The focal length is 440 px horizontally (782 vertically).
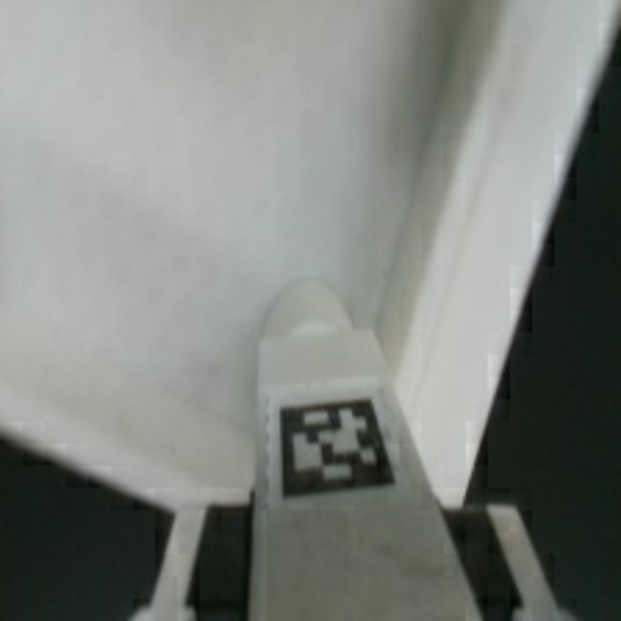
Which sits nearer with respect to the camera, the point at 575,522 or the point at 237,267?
the point at 237,267

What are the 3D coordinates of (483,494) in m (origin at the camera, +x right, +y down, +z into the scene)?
(0.062, 0.039, 0.162)

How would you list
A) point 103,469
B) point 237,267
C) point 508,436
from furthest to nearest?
point 508,436, point 237,267, point 103,469

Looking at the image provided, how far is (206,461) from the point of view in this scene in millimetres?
130

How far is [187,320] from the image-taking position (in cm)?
13.8

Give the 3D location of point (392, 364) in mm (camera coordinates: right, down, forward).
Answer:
(23, 10, 128)

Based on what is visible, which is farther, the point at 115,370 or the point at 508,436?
the point at 508,436

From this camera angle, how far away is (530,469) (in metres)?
0.162

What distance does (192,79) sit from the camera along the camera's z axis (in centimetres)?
12.7

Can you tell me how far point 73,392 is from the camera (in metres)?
0.127

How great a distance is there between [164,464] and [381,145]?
0.083 meters

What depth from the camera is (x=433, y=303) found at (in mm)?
119

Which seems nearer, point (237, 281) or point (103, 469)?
point (103, 469)

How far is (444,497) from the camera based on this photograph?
128mm

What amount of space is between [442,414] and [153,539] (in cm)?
9.8

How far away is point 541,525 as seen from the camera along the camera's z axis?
0.548 ft

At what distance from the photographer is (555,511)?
0.547 ft

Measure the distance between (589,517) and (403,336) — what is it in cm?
10.1

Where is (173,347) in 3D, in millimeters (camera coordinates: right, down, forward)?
(-45, 8, 139)

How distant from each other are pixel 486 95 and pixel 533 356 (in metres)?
0.068

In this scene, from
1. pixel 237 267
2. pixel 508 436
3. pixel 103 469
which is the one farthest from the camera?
pixel 508 436

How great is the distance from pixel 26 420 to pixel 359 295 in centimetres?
9.6

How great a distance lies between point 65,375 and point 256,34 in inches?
3.15
